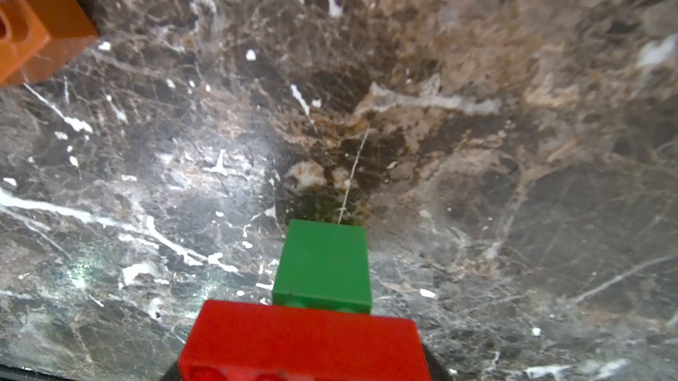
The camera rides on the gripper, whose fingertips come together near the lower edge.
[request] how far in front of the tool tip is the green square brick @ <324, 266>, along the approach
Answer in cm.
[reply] 1.7 cm
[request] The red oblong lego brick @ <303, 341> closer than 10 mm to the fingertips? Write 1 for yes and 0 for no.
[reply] 0
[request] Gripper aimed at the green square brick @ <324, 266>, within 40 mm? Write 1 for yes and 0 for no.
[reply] 1
